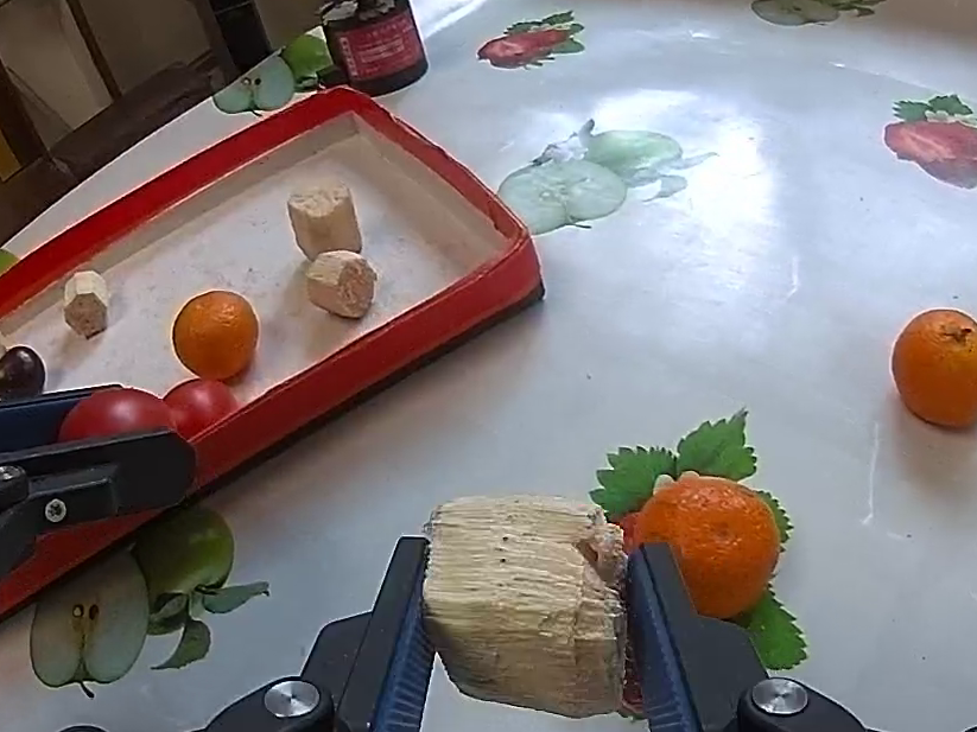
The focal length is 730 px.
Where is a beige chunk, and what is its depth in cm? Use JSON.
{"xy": [525, 618], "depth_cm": 10.0}
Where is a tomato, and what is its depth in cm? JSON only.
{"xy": [196, 403], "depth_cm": 23.0}
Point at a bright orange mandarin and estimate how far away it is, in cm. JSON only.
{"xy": [717, 527], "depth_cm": 16.4}
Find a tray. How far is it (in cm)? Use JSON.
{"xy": [465, 291], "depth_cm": 23.9}
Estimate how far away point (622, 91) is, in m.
0.373
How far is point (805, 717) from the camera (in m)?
0.073
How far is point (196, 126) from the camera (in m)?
0.425
